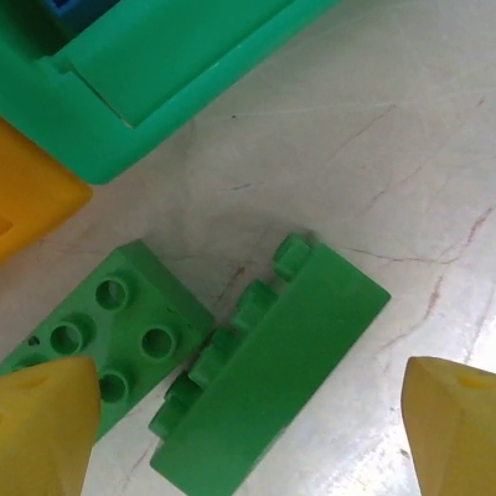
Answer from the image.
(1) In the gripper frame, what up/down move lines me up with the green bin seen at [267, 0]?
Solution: up 6.6 cm
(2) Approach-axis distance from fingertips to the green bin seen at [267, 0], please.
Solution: roughly 3.7 cm
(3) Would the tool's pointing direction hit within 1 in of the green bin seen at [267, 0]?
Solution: no
